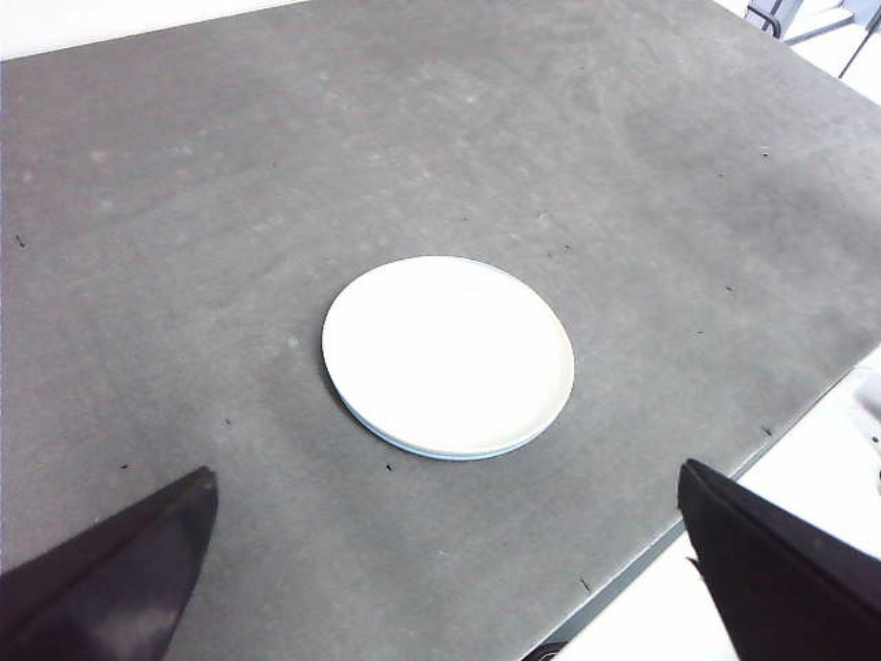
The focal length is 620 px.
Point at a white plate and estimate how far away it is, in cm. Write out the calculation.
Location: (448, 357)
Edges: (325, 358), (573, 358)
Size in pixels = 573 - 325 = 248 px
Physical size ≈ 20.5 cm
Distance = focal length × physical size / size in pixels = 620 × 20.5 / 248 = 51.2 cm
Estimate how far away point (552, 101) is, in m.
0.787
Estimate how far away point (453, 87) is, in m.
0.773
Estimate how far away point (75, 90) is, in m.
0.666
